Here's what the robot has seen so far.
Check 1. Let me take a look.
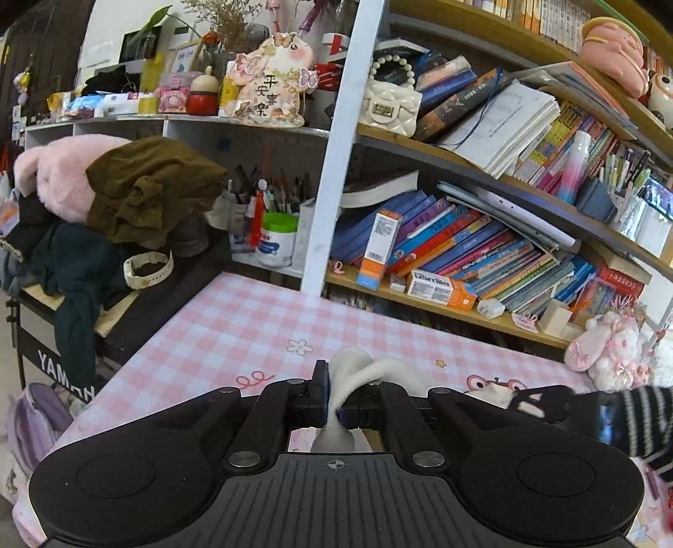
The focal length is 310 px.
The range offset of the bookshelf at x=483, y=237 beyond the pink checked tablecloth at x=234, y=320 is 4.1in.
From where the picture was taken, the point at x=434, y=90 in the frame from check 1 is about 18.4in away.
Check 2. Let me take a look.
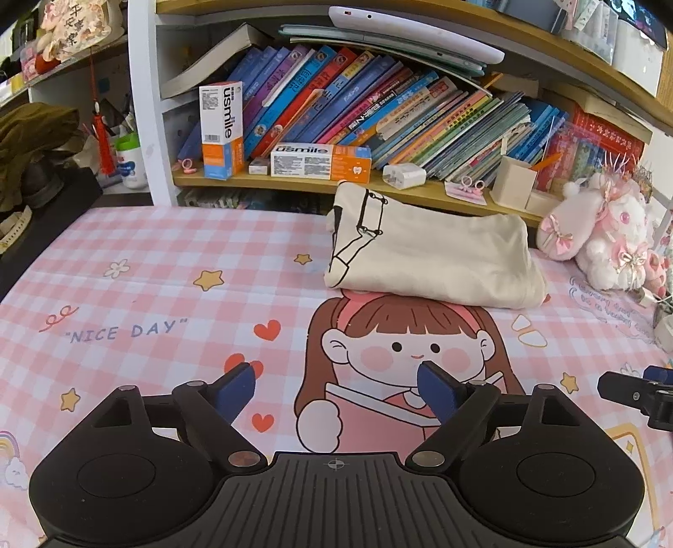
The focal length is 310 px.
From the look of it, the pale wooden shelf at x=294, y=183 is 17.0in from the camera.
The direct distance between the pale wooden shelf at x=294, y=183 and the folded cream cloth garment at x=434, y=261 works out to 9.4in.
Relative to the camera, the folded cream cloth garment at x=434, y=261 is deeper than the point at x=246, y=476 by 9.8in.
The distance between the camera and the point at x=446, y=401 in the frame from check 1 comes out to 3.4in.
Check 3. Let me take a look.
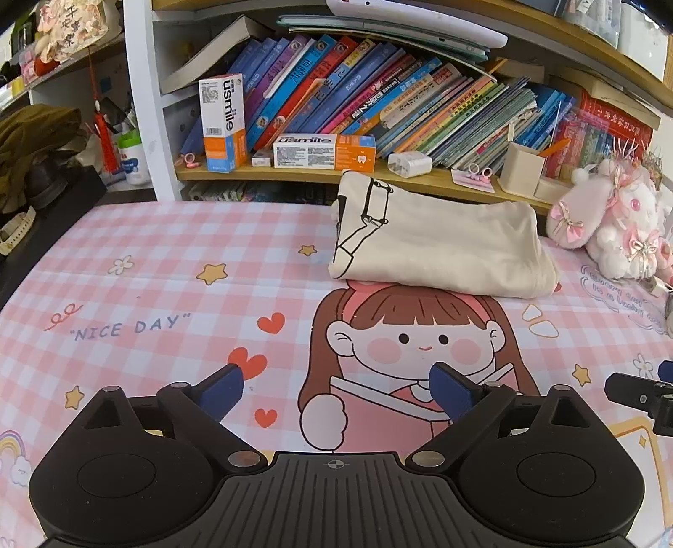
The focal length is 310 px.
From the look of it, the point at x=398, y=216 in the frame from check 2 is 14.5in from the camera.
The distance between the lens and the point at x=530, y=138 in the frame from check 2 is 15.7in.
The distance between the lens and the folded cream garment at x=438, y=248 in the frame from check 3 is 11.5in.
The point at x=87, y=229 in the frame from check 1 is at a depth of 15.8in.
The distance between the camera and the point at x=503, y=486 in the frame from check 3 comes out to 1.8in.
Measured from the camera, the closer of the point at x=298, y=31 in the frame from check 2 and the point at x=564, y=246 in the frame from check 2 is the point at x=298, y=31 in the frame from check 2.
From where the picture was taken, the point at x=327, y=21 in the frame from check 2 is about 12.4in away.
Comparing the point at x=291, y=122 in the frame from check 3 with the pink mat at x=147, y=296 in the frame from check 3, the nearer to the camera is the pink mat at x=147, y=296 in the frame from check 3.
